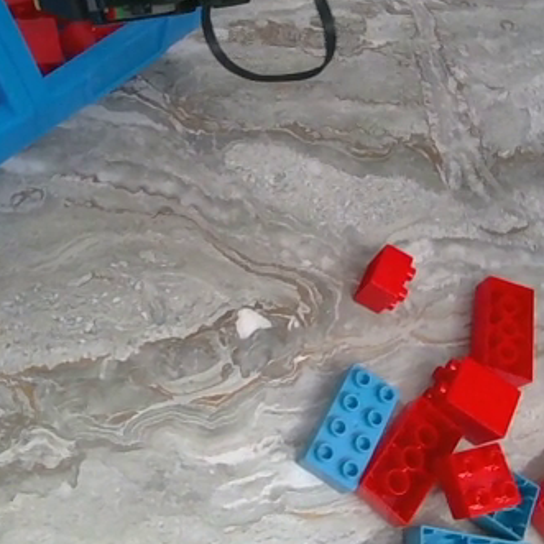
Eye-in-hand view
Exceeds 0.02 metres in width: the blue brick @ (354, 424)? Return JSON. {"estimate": true}
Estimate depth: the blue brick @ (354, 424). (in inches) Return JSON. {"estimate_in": 14}
